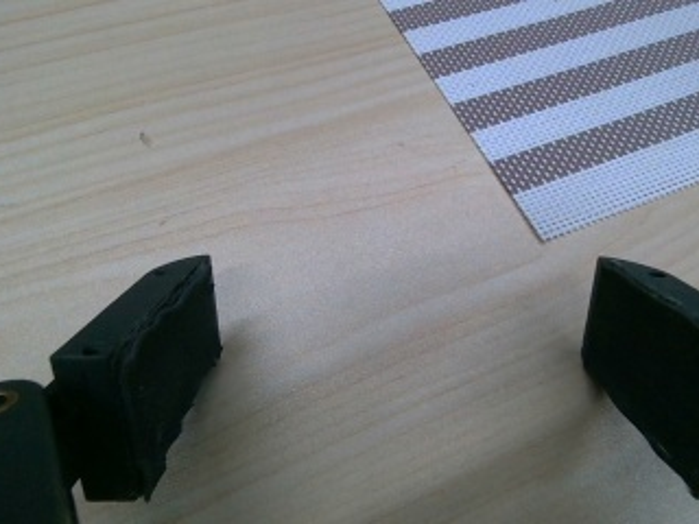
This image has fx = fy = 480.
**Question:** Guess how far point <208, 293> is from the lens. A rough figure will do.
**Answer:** Depth: 3 inches.

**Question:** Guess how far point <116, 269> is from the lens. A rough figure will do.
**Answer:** Depth: 5 inches.

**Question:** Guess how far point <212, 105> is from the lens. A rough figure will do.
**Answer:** Depth: 5 inches.

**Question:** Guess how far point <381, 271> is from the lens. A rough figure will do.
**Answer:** Depth: 4 inches.

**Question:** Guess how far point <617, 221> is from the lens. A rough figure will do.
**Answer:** Depth: 5 inches.

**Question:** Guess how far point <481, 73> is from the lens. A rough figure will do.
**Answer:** Depth: 6 inches.

